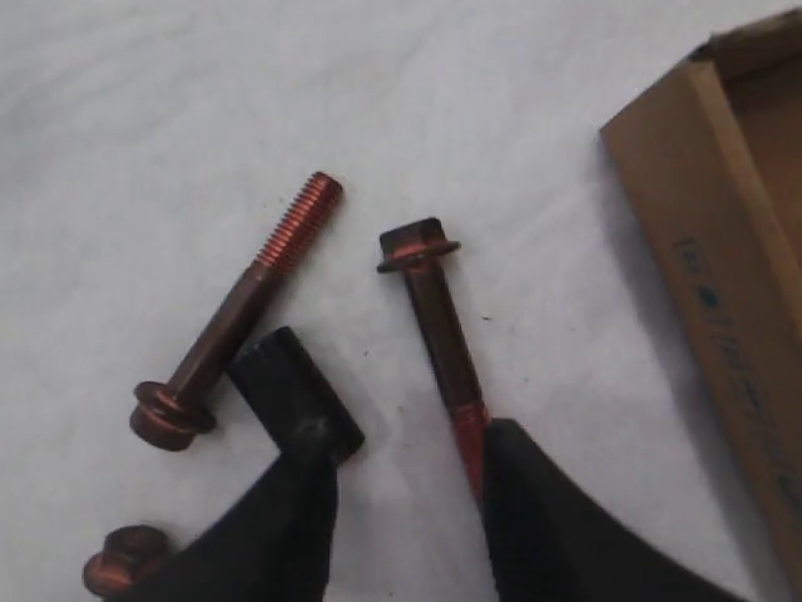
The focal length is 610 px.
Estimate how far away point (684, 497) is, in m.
0.168
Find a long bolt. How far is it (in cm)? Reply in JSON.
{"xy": [239, 314], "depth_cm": 15.2}
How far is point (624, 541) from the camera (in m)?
0.073
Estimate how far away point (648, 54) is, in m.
0.168
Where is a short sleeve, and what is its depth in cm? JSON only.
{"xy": [297, 399], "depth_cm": 14.9}
